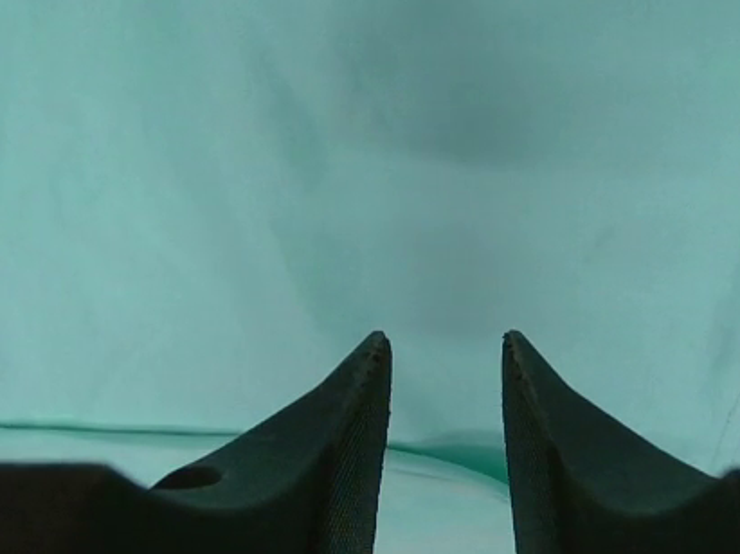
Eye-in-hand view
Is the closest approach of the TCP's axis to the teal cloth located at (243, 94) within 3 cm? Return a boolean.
false
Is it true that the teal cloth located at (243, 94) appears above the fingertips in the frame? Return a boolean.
true
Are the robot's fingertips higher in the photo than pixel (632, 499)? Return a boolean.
true
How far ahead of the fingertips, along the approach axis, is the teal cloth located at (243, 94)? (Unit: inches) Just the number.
3.0
